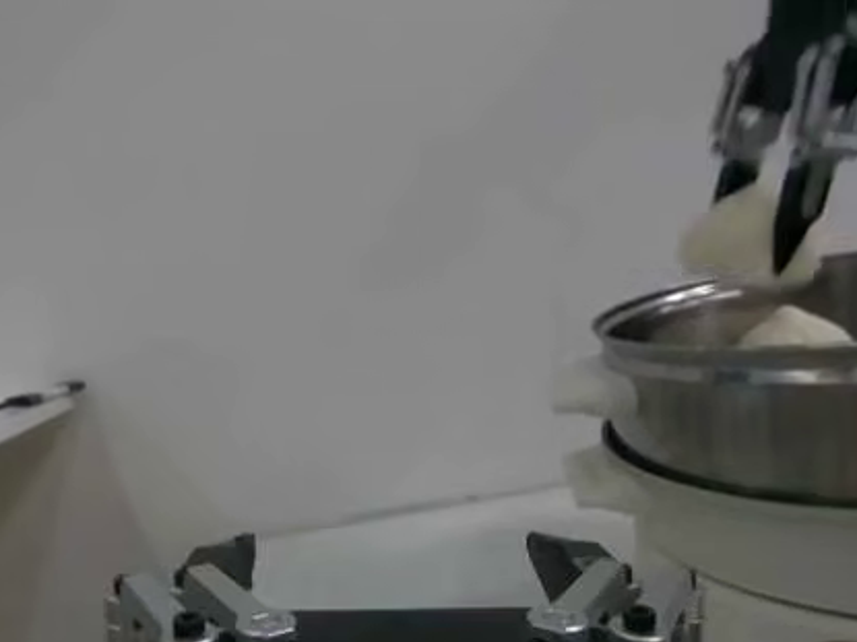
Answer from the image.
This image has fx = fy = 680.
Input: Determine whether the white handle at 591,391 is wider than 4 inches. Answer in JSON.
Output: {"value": false}
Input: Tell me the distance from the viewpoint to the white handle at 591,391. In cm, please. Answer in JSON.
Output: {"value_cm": 38.6}
